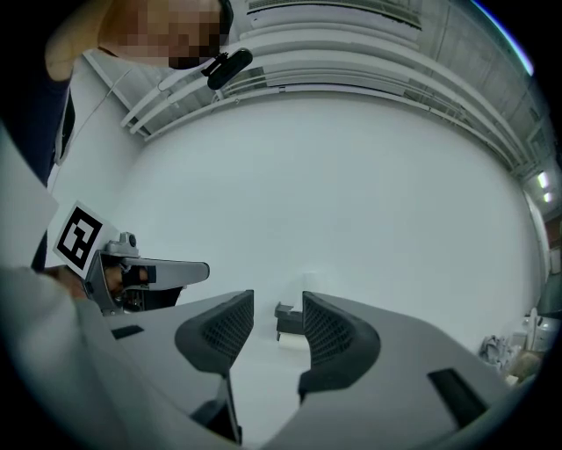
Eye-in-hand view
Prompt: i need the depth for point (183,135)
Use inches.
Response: 36.4 in

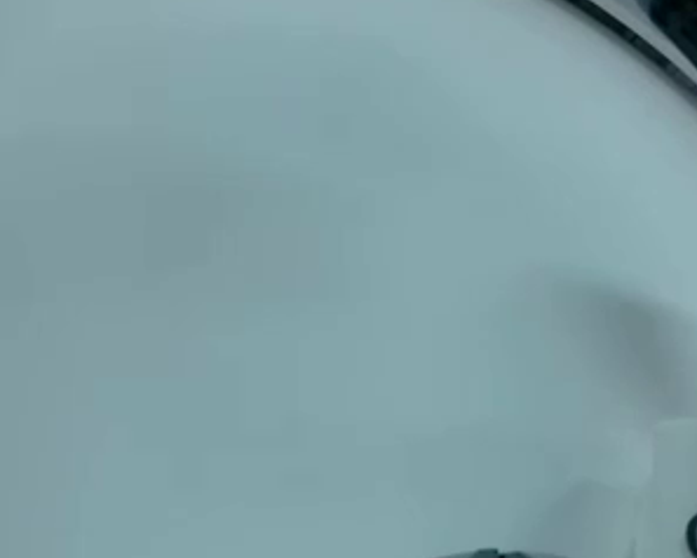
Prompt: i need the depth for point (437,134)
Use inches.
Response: 10.7 in

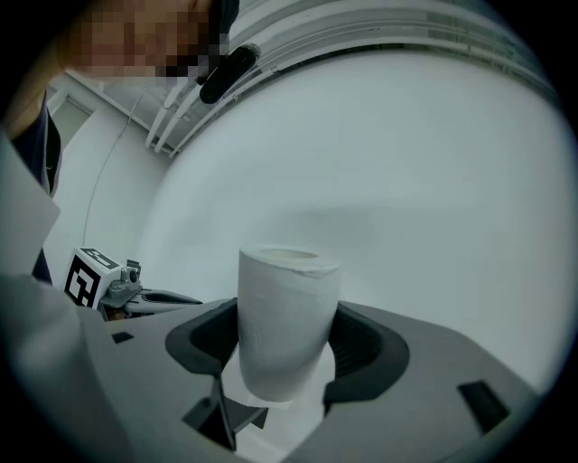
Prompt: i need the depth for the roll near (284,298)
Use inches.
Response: 2.6 in

